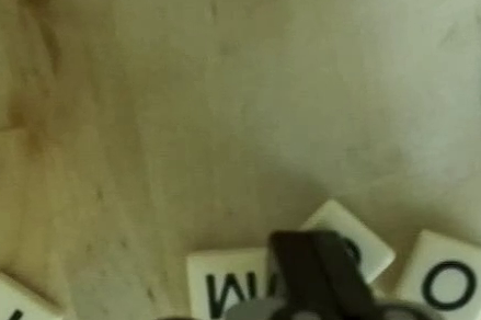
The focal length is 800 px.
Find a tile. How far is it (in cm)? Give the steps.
Pixel: (368, 246)
Opposite edges: (314, 212), (386, 268)
Apparent span = sqrt((386 - 314)^2 + (268 - 212)^2) = 91 px
True span: about 2.0 cm
Depth = focal length * true span / apparent span = 800 * 2.0 / 91 = 17.6 cm
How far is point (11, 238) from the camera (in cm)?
18.2
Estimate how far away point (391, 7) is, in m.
0.16
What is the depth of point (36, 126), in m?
0.17
